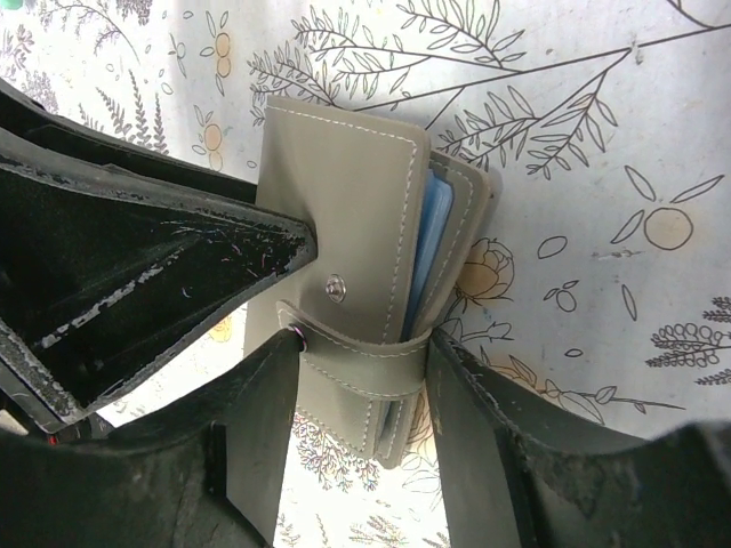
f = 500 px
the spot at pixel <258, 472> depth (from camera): 9.3 cm
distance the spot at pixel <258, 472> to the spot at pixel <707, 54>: 11.8 cm
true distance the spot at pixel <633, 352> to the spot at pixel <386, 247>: 6.6 cm
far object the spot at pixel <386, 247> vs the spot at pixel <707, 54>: the spot at pixel <386, 247>
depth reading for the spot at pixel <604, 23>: 10.7 cm
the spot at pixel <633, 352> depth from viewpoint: 11.5 cm
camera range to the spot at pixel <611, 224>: 11.3 cm
